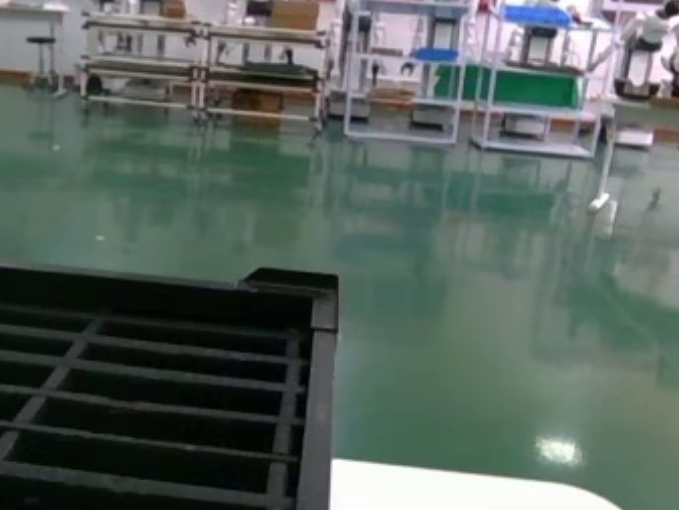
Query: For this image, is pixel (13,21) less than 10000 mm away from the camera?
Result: Yes
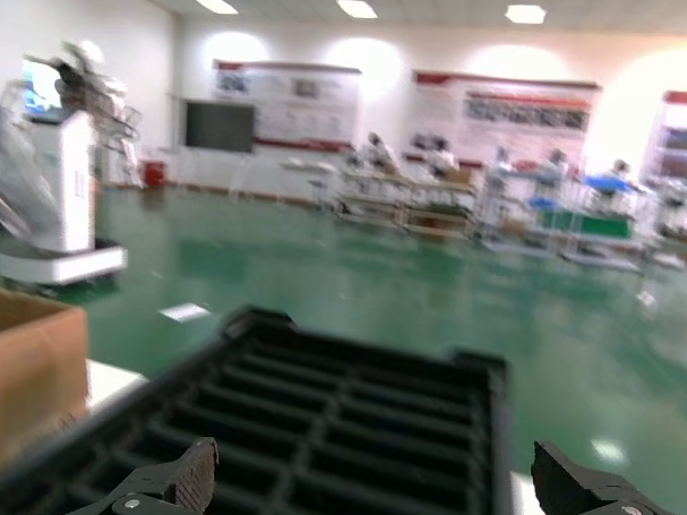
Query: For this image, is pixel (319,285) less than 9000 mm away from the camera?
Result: Yes
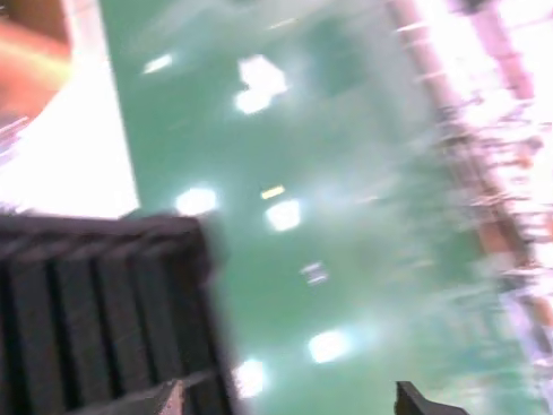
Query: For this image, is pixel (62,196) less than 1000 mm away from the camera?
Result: Yes
